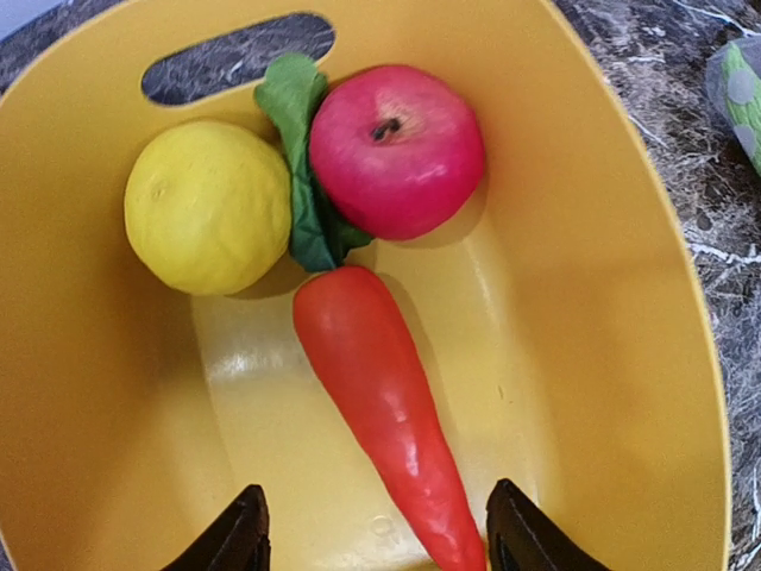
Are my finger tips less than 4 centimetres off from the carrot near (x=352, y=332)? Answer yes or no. No.
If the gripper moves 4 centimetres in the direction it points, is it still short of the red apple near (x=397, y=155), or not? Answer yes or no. Yes.
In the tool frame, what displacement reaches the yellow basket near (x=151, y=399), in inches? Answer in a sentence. Measured from the fingertips in the gripper's own frame, the yellow basket near (x=151, y=399) lies 4.2 inches to the left, 1.2 inches down and 2.7 inches forward.
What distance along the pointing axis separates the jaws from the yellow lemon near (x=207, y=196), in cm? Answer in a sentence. Only counting the approach direction, the yellow lemon near (x=207, y=196) is forward of the fingertip plane by 7.5 centimetres.
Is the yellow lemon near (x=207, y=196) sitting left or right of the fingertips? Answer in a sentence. From the hand's current position, the yellow lemon near (x=207, y=196) is to the left.
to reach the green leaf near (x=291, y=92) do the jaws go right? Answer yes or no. No.
